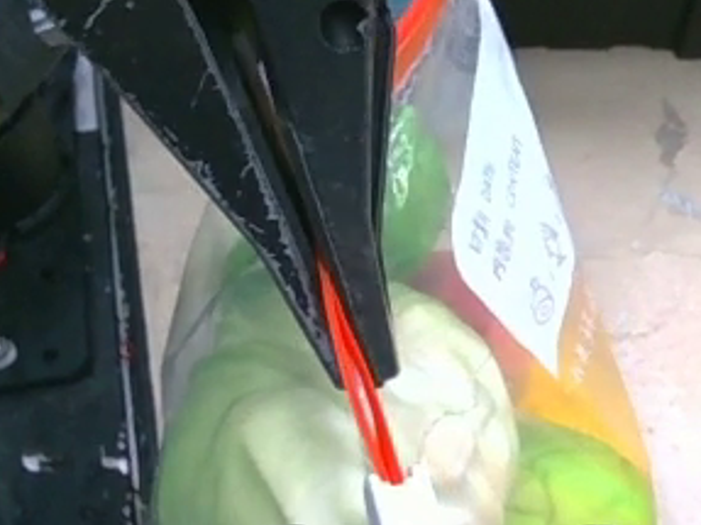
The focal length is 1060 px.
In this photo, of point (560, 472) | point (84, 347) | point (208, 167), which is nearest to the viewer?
point (208, 167)

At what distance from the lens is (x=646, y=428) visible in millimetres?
430

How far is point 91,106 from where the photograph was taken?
521mm

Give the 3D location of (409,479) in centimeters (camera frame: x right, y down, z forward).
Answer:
(1.3, 4.6, 22.1)

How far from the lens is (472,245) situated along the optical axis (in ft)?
0.797

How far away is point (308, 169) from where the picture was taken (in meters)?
0.178

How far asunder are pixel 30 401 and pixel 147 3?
317mm

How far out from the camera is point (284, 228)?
186mm

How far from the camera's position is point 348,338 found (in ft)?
0.657

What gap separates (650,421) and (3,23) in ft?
0.953

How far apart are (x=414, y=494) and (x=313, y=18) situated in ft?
0.349

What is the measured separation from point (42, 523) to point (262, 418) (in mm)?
206

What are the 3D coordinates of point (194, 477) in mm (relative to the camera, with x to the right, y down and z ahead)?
(-36, 51, 253)

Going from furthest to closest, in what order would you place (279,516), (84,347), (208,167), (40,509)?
1. (84,347)
2. (40,509)
3. (279,516)
4. (208,167)

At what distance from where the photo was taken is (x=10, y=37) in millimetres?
382

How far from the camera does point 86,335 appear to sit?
453mm

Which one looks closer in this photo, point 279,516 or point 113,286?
point 279,516

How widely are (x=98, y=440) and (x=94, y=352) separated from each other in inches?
1.53

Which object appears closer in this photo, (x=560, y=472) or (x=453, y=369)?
(x=453, y=369)

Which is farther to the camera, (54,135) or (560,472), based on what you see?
(54,135)

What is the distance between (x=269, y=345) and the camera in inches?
10.06

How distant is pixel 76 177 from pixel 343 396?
11.29 inches

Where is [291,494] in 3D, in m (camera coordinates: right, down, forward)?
(-0.012, 0.051, 0.234)
